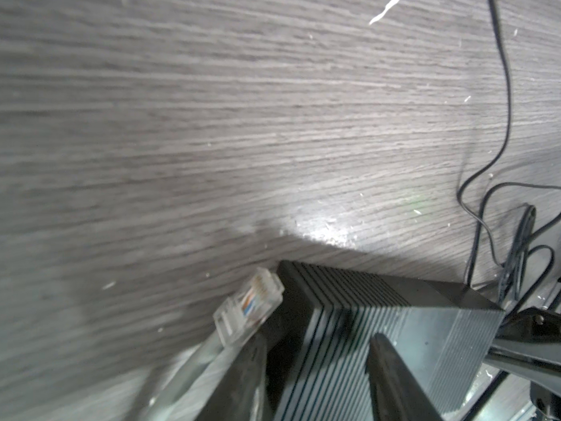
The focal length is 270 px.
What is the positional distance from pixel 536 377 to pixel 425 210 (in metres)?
0.134

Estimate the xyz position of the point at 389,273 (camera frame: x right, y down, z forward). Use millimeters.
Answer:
(57, 30, 134)

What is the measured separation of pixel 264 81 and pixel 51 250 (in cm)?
7.2

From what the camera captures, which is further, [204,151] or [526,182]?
[526,182]

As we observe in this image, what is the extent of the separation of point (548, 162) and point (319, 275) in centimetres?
19.5

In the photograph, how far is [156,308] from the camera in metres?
0.094

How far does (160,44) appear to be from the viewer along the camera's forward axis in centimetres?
7.2

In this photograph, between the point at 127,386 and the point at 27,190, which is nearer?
the point at 27,190

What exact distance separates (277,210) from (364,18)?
70 mm

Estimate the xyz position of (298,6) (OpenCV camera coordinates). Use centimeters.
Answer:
(0.6, -5.9, 8.0)

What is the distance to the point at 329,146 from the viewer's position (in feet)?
0.324

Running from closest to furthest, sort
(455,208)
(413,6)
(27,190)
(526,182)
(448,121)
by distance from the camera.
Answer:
(27,190) → (413,6) → (448,121) → (455,208) → (526,182)

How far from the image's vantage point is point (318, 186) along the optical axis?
0.336ft

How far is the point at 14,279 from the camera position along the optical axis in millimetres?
78

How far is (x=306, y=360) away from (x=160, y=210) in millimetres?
64

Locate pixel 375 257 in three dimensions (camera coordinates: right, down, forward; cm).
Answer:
(4.7, 2.1, 12.7)

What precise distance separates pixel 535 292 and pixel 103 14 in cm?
34.4

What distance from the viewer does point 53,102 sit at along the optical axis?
6.9 cm

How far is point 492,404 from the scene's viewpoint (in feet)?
0.855

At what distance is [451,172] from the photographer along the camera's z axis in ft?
0.426

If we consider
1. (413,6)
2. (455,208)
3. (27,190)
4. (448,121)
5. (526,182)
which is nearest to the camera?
(27,190)

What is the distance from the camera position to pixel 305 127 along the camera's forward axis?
0.305 feet
